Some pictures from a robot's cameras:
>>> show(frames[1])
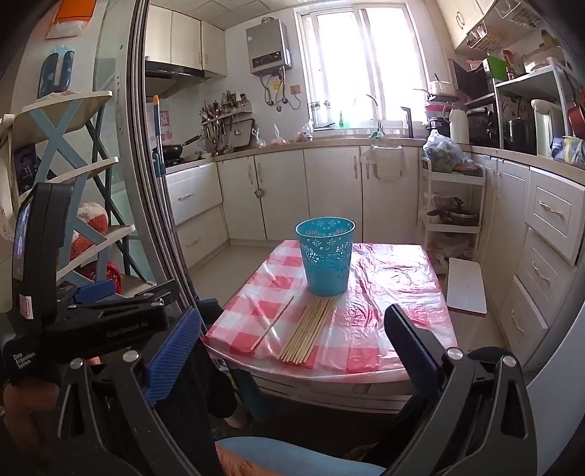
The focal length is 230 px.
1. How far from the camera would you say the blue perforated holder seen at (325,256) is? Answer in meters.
0.47 metres
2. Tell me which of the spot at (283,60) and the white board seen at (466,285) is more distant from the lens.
the spot at (283,60)
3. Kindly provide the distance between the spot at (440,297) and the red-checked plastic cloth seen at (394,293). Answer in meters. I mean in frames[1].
0.12 metres
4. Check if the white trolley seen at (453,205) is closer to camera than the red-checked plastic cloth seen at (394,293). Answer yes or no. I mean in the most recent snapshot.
no
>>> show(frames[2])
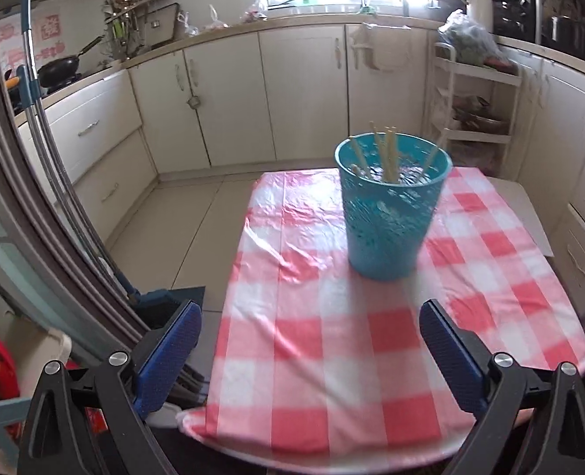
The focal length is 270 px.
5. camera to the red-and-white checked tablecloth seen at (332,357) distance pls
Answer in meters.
0.27 metres
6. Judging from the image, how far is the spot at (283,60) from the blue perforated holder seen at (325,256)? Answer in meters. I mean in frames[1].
1.82 metres
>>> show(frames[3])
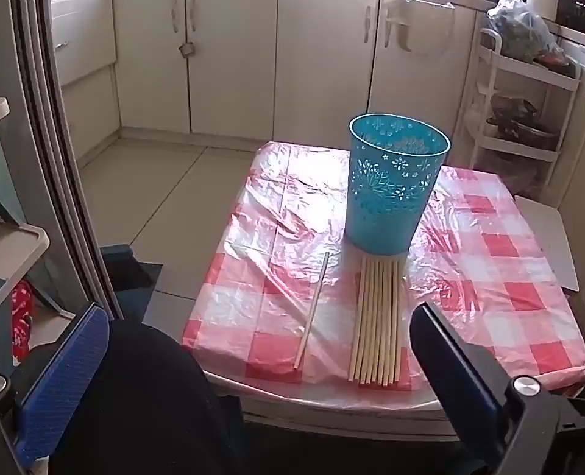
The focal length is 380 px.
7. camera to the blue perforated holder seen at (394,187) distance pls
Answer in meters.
0.43 metres
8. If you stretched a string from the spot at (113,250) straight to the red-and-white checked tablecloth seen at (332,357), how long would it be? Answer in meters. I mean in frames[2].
1.22 metres
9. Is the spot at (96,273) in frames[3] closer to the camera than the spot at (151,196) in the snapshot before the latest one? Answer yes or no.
yes
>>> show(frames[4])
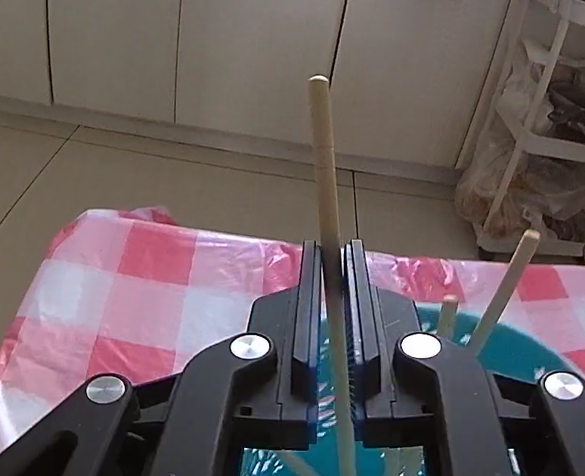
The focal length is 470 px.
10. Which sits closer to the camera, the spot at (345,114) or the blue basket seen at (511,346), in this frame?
the blue basket seen at (511,346)
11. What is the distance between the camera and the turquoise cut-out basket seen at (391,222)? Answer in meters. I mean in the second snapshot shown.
0.26 metres
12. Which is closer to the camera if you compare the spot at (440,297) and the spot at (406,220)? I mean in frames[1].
the spot at (440,297)
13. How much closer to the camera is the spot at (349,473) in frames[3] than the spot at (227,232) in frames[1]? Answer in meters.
1.23 metres
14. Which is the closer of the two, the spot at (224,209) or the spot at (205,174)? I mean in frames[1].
the spot at (205,174)
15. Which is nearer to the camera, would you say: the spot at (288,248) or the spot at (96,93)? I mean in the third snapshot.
the spot at (288,248)
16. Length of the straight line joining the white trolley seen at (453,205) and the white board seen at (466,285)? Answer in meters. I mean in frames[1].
0.62 metres
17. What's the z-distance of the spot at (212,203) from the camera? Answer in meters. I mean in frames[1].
1.62 metres
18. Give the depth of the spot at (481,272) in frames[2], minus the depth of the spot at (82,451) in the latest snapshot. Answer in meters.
0.26 metres
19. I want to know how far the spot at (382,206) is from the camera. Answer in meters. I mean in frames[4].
1.13 metres
